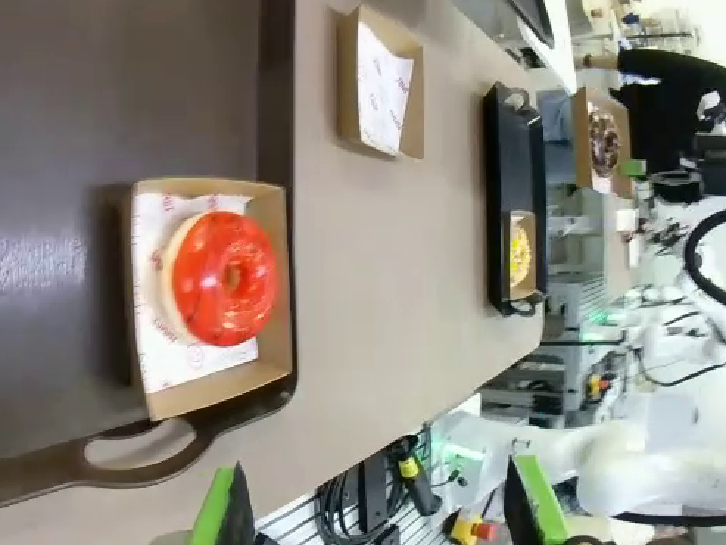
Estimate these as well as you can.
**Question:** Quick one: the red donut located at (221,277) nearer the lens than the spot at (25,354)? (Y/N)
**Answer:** N

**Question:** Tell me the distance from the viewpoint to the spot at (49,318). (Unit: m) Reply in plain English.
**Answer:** The distance between the lens and the spot at (49,318) is 0.275 meters.

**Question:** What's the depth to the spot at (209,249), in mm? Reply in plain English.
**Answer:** The depth of the spot at (209,249) is 333 millimeters.

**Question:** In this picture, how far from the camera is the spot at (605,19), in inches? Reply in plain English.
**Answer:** The z-distance from the camera to the spot at (605,19) is 139.1 inches.

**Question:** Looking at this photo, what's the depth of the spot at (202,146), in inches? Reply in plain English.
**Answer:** The spot at (202,146) appears at a camera distance of 14.5 inches.

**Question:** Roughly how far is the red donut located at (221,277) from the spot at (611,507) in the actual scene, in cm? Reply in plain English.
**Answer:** As the crow flies, the red donut located at (221,277) to the spot at (611,507) is 83.1 centimeters.

